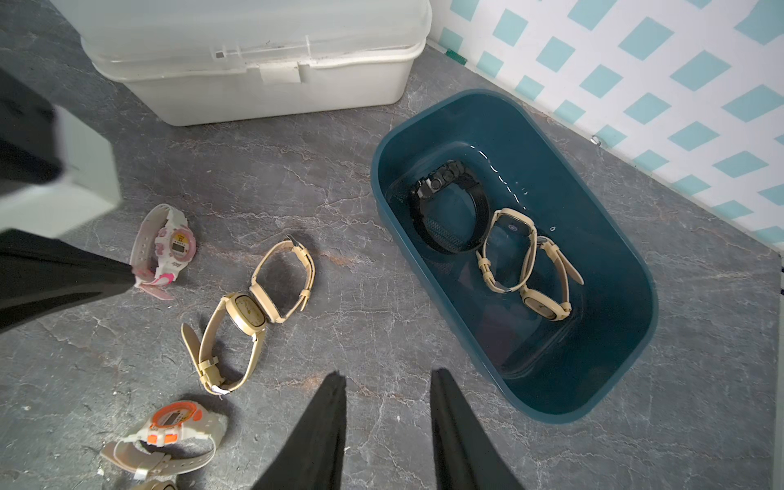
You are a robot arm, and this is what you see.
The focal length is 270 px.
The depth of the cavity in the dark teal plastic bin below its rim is 6 cm.
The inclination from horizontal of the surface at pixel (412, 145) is 84°.
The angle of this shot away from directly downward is 17°.
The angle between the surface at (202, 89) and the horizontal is 84°.
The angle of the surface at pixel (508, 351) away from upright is 89°.
